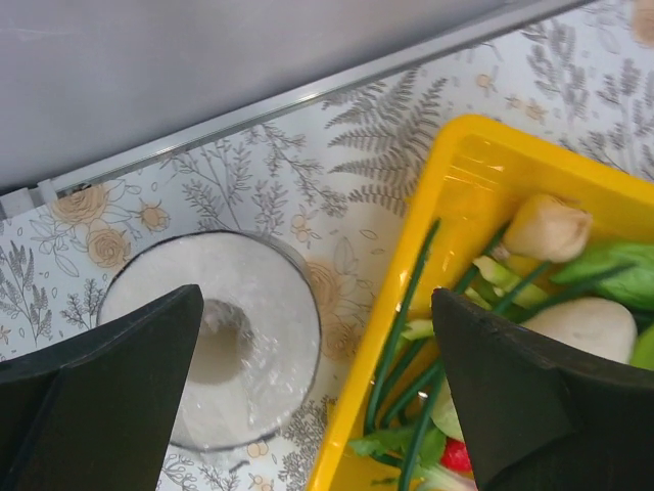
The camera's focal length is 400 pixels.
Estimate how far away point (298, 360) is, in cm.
17.4
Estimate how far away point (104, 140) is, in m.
0.27
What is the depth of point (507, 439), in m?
0.09
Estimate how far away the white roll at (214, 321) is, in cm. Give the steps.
Actual size ≈ 9.4 cm
Edge pixels: (165, 241), (278, 426)
Size in pixels = √((278 − 165)² + (426 − 241)²) = 217 px
Depth = focal length × actual size ÷ size in pixels = 400 × 9.4 ÷ 217 = 17.3 cm
